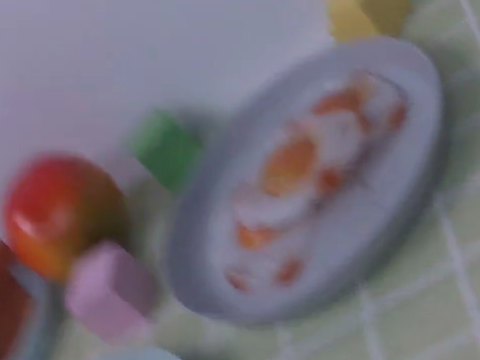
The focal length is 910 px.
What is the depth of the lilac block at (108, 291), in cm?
56.1
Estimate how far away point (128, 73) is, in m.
0.608
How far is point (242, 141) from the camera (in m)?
0.564
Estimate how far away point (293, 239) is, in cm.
47.4
